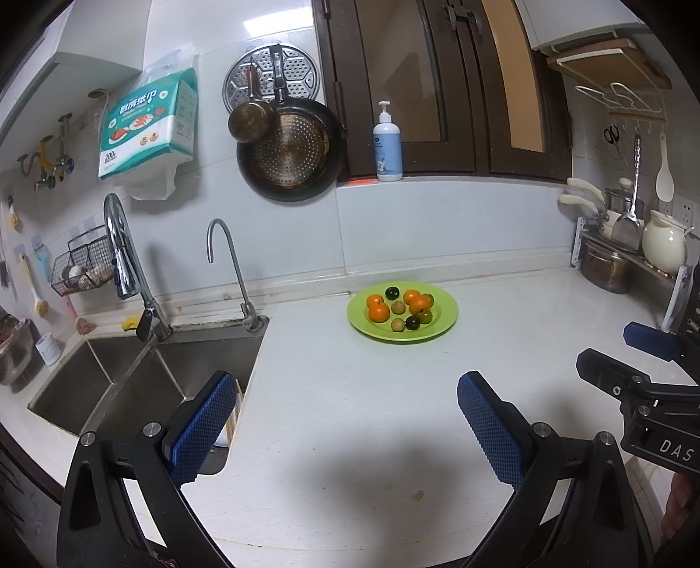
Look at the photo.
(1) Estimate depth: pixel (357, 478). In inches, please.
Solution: Around 9.6 inches.
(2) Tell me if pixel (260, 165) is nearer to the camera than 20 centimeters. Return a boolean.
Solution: false
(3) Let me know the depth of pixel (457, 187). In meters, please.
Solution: 0.542 meters from the camera.
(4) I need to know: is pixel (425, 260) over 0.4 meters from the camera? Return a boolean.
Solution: true
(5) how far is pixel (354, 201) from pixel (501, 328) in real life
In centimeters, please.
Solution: They're about 39.3 centimeters apart.
